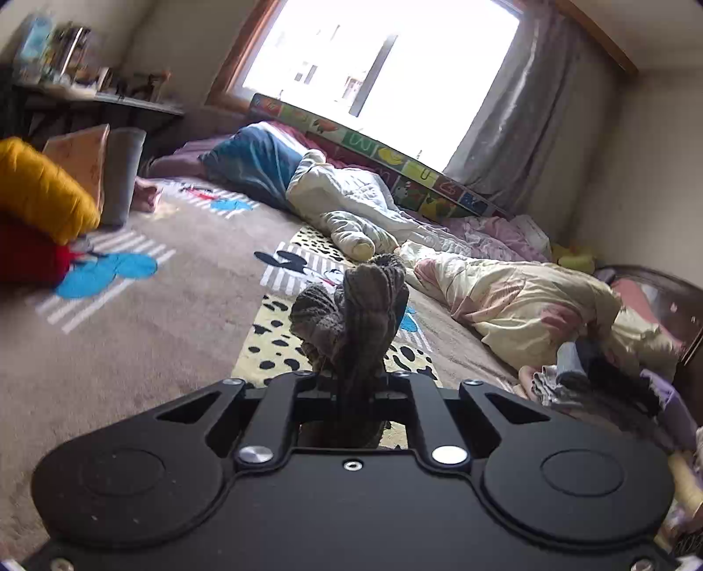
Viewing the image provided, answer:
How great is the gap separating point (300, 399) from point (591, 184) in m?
2.252

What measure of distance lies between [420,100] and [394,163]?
0.410 metres

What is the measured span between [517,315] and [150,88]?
179.4cm

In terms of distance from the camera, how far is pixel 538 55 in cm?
127.1

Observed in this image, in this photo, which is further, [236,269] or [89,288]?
[236,269]

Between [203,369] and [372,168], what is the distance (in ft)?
4.755

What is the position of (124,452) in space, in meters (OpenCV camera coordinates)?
(-0.050, 0.037, 0.051)

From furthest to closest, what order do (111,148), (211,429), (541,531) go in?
(111,148), (211,429), (541,531)

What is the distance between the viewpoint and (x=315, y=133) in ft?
4.863

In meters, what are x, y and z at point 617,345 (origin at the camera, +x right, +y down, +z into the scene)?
(0.722, 0.168, 0.666)

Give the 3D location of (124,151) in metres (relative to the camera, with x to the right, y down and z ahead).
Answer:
(-0.418, -0.242, 0.455)

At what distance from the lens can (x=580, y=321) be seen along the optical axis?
0.618m

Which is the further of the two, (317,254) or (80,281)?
(317,254)

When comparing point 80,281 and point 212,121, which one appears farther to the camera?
point 212,121

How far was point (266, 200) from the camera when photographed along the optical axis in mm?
1090

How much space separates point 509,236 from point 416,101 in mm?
859

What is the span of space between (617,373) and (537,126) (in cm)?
156.6

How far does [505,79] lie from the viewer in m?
1.393

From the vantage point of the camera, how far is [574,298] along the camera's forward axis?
0.632m

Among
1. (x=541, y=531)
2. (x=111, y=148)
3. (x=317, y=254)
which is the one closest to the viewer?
(x=541, y=531)

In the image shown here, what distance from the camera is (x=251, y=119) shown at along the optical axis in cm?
142.4

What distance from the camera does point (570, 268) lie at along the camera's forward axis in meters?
1.327

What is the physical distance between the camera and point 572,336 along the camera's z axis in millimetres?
608
